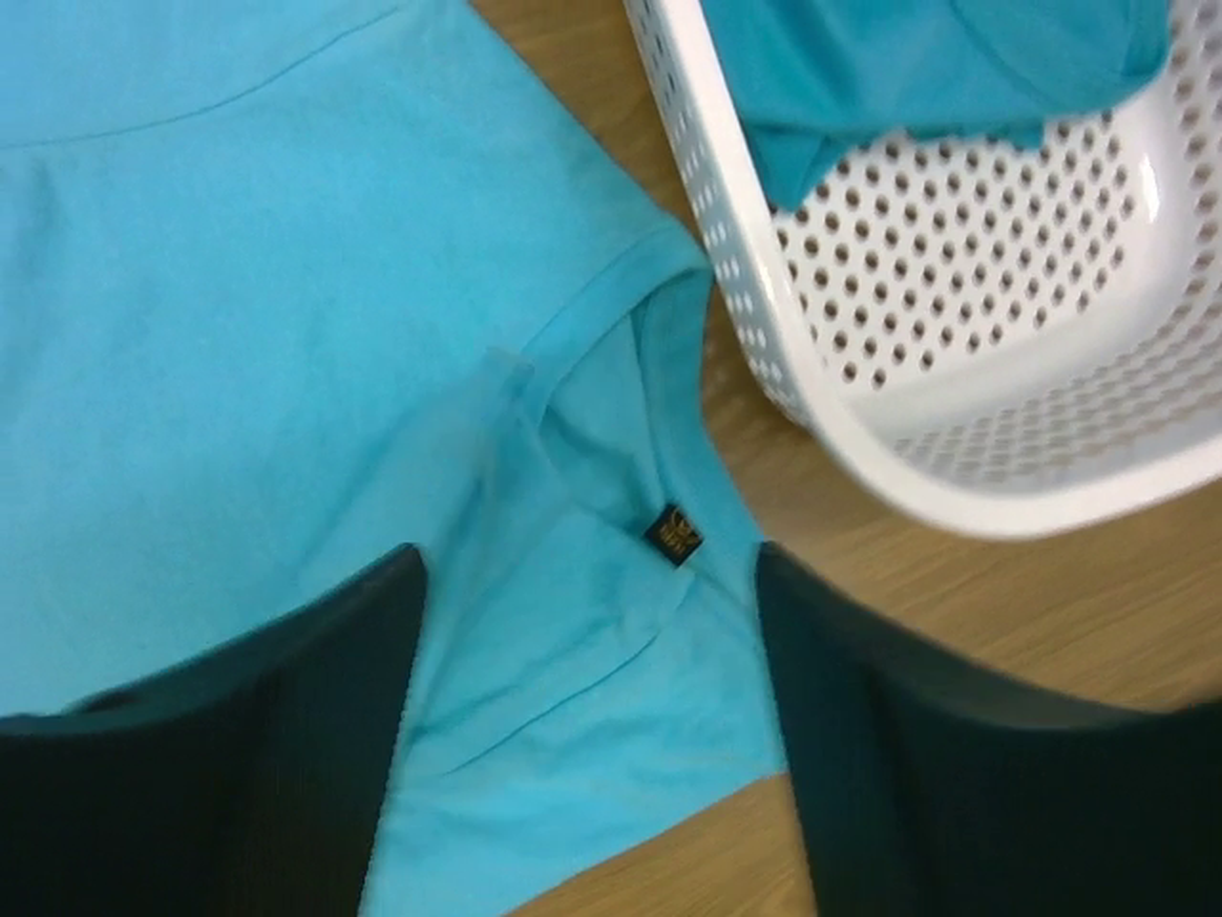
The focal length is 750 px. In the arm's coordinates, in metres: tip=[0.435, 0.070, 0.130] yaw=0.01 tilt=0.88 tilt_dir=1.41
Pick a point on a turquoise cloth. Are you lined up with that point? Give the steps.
Turquoise cloth: pixel (340, 304)
Spot straight below the gripper: (535, 518)
Gap right in the picture ≈ -0.062 m
Gap up in the picture ≈ 0.071 m
Picture right, in the arm's axes = (cos(yaw), sin(yaw)) = (cos(0.01), sin(0.01)) = (1.000, 0.010)
Picture up, in the arm's axes = (-sin(yaw), cos(yaw)) = (-0.010, 1.000)
Move = gap right × picture right + gap up × picture up = -0.062 × (1.000, 0.010) + 0.071 × (-0.010, 1.000) = (-0.063, 0.070) m
Target = tip + move = (0.435, 0.070) + (-0.063, 0.070) = (0.372, 0.140) m
Length of the move = √((-0.063)² + 0.070²) = 0.094 m
Lined up (within 0.02 m)? 0.094 ≥ 0.02, so no
